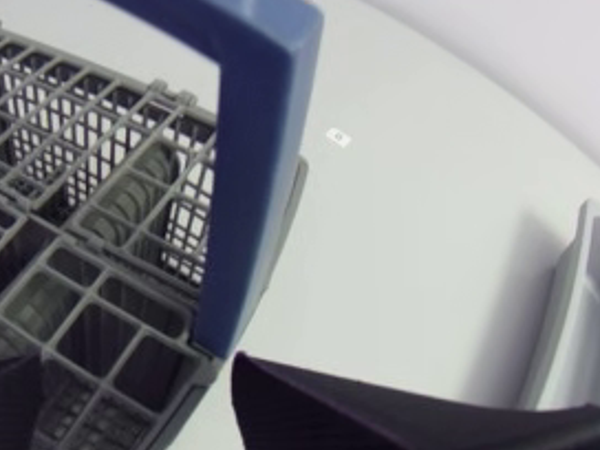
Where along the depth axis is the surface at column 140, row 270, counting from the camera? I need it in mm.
About 142 mm.
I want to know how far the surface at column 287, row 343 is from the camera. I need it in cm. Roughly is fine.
About 27 cm.
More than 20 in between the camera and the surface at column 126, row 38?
No.
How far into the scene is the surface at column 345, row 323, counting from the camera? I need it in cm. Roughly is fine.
About 29 cm.
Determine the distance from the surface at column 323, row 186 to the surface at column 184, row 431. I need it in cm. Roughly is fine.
About 19 cm.
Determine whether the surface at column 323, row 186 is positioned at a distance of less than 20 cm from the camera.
No.
